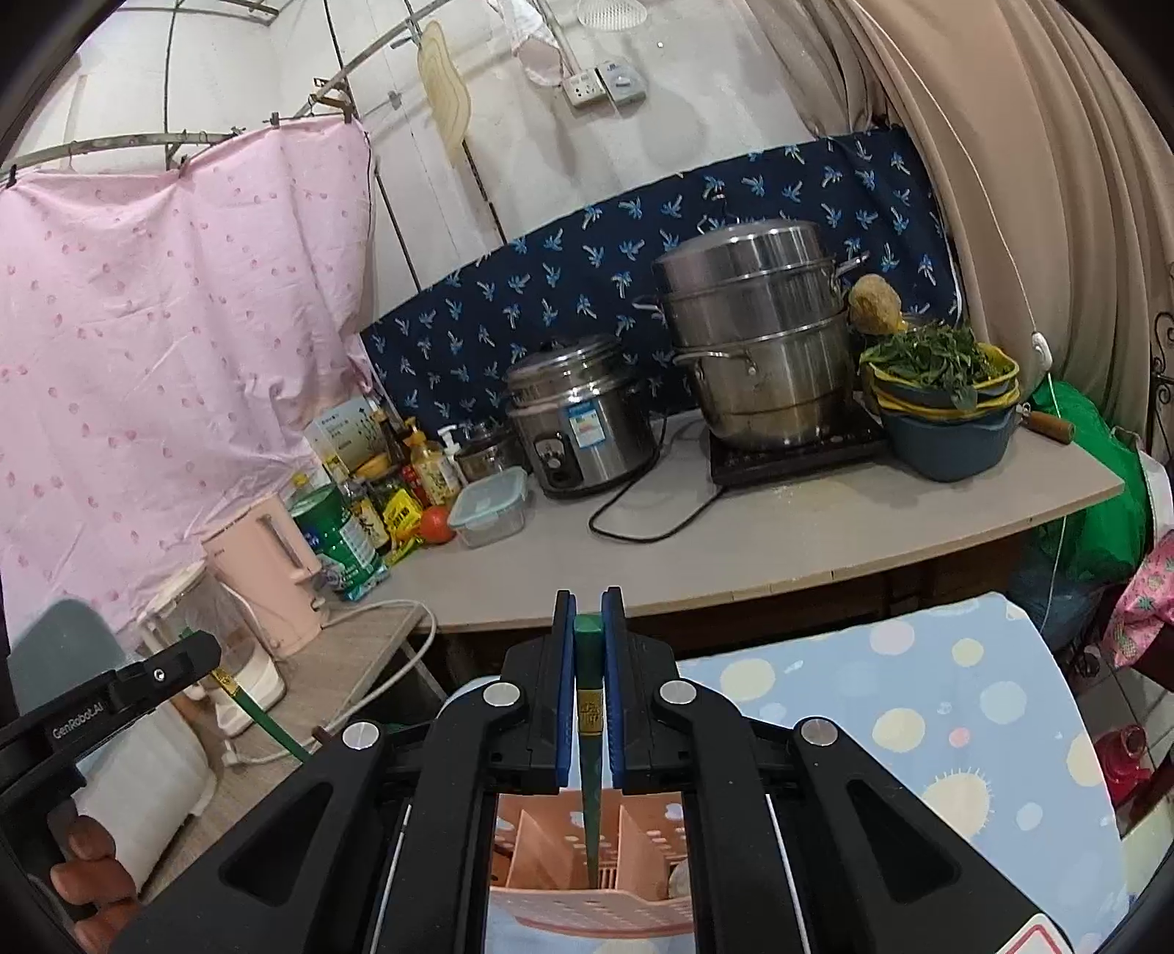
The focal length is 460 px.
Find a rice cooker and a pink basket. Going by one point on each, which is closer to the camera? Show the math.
Rice cooker: at (577, 402), depth ≈ 75.5 cm
Pink basket: at (540, 853), depth ≈ 21.8 cm
Depths: 21.8 < 75.5
Closer to the camera: pink basket
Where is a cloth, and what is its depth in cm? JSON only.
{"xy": [572, 279], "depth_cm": 92.1}
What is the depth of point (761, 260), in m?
0.506
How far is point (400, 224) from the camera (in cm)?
102.9
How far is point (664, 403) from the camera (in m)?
1.056
